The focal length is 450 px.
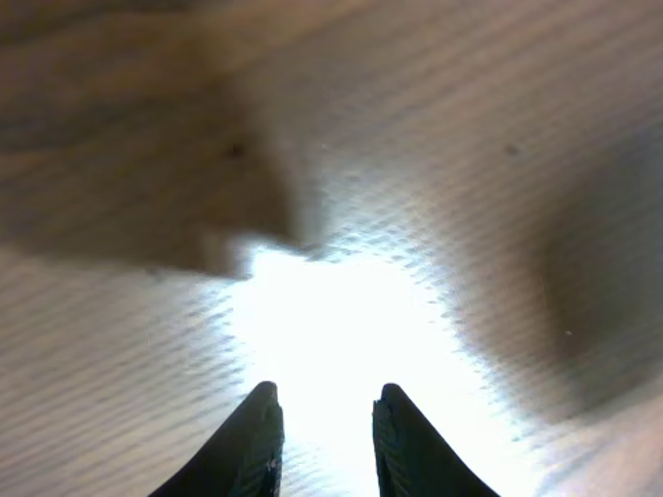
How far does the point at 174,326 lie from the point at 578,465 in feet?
0.550

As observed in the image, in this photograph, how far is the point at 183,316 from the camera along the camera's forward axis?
0.395ft

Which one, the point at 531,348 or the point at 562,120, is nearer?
the point at 562,120

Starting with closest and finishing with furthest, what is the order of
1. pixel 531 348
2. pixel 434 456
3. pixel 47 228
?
pixel 434 456
pixel 47 228
pixel 531 348

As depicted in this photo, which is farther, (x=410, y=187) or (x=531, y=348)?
(x=531, y=348)

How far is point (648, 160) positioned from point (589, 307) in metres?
0.049

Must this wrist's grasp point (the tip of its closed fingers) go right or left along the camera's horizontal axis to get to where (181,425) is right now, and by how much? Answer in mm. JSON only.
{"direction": "left", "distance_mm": 43}

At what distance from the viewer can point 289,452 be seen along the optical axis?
146 millimetres

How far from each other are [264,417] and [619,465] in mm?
180

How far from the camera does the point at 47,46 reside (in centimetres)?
9.2

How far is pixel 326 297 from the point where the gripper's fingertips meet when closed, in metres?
0.038

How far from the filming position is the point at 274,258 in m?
0.120

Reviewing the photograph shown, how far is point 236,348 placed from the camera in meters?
0.127

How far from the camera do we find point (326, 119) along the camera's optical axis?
0.110 meters

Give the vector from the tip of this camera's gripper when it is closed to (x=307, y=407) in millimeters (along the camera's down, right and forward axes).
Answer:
(16, -5, 45)

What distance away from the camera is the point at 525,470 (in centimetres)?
17.4

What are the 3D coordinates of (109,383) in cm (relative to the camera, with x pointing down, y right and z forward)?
(3.7, -6.2, 12.3)

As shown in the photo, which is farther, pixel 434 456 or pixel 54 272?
pixel 54 272

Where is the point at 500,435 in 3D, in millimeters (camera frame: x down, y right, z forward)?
(68, 62, 164)

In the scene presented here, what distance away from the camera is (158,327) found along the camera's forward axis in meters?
0.120

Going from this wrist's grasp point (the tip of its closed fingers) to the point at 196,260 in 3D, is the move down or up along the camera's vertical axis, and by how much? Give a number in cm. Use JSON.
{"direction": "up", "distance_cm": 3.1}

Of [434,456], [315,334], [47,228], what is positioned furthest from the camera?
[315,334]

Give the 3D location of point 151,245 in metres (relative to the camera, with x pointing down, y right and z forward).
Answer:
(-0.001, -0.045, 0.112)

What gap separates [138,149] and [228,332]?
0.054 metres

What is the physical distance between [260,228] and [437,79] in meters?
0.058

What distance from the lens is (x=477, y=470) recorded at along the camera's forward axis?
6.62 inches
